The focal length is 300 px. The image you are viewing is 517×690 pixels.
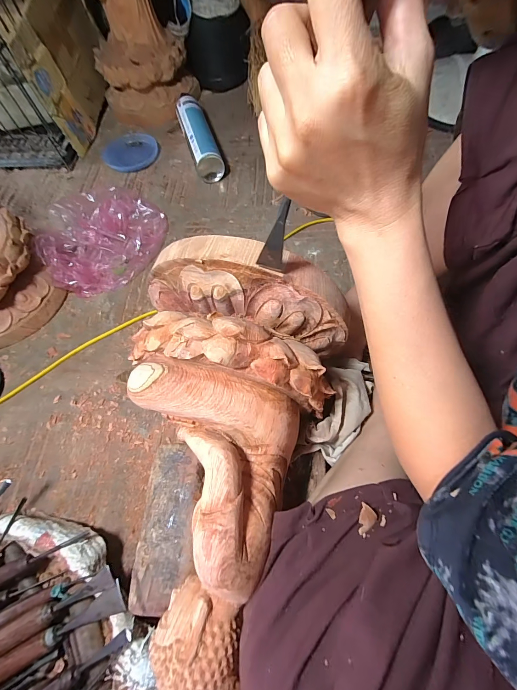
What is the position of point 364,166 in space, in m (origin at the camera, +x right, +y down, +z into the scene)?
(0.054, -0.091, 0.152)

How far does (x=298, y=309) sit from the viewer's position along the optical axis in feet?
0.97

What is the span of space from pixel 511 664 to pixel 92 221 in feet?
2.52

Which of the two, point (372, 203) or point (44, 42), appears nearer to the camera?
point (372, 203)

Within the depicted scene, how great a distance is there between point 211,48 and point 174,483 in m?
1.02

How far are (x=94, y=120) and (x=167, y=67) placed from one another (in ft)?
0.78

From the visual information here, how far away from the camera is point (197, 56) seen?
0.79m

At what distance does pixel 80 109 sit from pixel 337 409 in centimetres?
94.2

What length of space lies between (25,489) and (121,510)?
0.15 meters

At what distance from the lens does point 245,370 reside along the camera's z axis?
269 mm

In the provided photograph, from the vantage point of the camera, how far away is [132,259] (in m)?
0.61

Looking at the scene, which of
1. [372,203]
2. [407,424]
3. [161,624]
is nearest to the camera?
[372,203]

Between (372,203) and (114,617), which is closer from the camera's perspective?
(372,203)

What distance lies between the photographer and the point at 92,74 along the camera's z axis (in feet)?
2.58

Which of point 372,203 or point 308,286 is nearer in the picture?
point 372,203

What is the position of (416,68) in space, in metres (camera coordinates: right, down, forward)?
(0.073, -0.127, 0.137)

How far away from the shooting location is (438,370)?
0.20 m

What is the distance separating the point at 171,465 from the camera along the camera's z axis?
362mm

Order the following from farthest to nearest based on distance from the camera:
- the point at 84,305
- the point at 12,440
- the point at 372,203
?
the point at 84,305 > the point at 12,440 > the point at 372,203

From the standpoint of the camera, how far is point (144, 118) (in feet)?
2.65

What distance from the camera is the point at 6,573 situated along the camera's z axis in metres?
0.34

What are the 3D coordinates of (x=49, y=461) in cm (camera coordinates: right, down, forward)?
(-32.3, 18.1, 46.1)

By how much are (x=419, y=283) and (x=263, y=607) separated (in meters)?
0.26
